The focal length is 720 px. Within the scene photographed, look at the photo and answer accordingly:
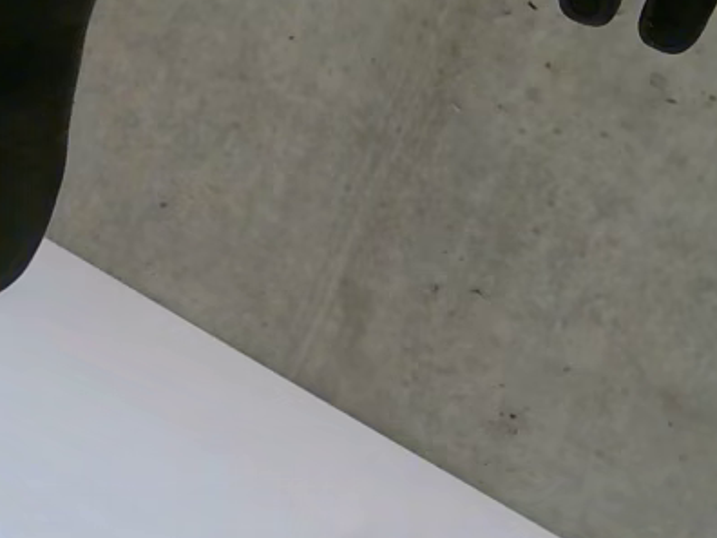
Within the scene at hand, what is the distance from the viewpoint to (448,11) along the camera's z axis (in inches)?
25.35

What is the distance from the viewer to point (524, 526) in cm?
65.6

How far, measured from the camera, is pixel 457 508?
642 mm

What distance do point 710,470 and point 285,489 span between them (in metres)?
0.36

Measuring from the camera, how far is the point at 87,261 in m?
0.82

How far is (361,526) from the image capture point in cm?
56.8

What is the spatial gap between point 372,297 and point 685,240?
0.950 feet

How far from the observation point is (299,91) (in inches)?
27.81

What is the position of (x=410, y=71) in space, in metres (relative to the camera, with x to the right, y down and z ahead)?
(0.049, -0.188, 0.664)

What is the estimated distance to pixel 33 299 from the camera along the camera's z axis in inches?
27.36

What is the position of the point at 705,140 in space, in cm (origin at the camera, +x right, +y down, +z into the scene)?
(29.1, -10.7, 57.9)

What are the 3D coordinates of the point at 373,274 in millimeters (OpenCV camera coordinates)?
(15, 4, 700)

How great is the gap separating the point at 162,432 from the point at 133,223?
291mm

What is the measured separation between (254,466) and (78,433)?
0.13 metres

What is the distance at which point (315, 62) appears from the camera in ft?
2.29

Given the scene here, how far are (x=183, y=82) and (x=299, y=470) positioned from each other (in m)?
0.42

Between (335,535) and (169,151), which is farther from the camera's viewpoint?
(169,151)

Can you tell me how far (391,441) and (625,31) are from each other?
1.427 feet

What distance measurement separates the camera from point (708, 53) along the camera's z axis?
0.57 meters
